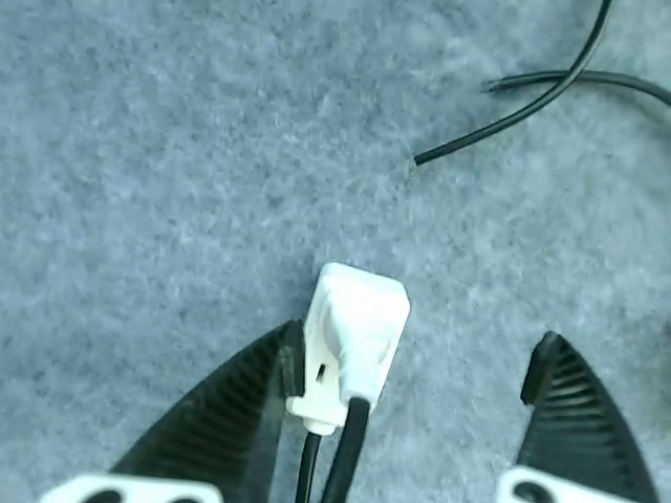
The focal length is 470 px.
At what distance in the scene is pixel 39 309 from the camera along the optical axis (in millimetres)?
163

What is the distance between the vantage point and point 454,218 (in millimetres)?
159

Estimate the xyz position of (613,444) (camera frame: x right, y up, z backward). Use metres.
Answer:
(0.049, -0.035, -0.085)

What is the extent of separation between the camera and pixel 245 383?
102mm

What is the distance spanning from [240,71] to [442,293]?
0.325ft

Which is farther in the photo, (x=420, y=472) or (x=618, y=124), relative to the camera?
(x=420, y=472)

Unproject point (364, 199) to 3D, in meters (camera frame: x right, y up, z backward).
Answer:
(0.007, 0.017, -0.158)

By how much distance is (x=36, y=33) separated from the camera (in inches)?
5.76

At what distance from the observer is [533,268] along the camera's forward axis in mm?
162

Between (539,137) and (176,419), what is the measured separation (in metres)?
0.134

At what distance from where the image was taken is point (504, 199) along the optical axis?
15.8 cm

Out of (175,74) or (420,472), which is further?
(420,472)

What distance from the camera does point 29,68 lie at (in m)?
0.148

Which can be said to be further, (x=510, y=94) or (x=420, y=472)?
(x=420, y=472)

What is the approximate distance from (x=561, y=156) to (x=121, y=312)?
0.157 metres

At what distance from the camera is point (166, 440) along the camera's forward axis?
0.085m

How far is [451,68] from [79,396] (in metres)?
0.170

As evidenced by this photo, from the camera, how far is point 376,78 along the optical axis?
0.150m

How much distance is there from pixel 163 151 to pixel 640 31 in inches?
6.16

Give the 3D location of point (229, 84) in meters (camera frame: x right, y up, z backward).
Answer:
(-0.036, 0.053, -0.150)

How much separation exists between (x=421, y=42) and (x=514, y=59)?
0.030m
